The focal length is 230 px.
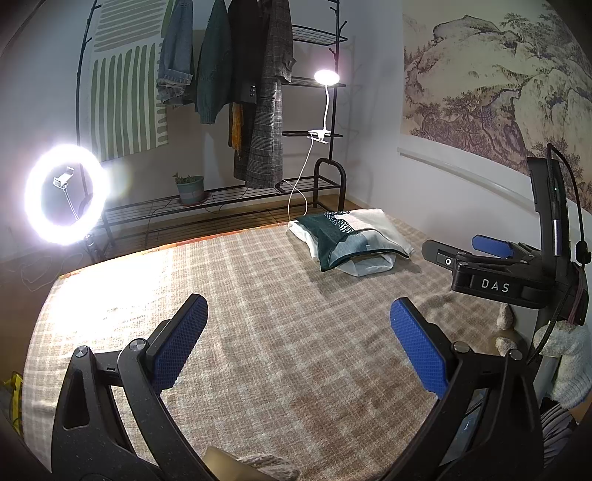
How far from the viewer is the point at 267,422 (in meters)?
0.210

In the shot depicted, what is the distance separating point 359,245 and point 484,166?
2.719ft

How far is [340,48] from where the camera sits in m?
1.300

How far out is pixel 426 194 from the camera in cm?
112.8

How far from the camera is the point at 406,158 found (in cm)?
120.2

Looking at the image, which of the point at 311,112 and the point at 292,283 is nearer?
the point at 292,283

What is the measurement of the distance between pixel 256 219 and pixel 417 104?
1186mm

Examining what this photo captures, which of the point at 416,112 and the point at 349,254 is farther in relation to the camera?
the point at 416,112

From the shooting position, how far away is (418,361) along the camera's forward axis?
7.0 cm

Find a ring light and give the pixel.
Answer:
[65, 194]

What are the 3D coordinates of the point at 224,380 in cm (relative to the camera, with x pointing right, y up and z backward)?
(-10.1, -20.4, -26.0)

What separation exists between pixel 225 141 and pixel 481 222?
1.560 m

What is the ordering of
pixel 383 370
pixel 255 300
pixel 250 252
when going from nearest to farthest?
1. pixel 383 370
2. pixel 255 300
3. pixel 250 252

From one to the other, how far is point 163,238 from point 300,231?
3.161 ft

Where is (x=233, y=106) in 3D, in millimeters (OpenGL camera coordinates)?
(-292, 590, -902)

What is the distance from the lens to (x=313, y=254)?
19.20 inches

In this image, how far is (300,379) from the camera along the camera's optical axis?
271mm

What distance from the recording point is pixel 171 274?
45.4 cm

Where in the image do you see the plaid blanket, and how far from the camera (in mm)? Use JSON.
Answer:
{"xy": [259, 315], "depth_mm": 376}

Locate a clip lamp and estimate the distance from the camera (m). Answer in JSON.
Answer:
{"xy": [326, 78], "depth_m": 0.813}
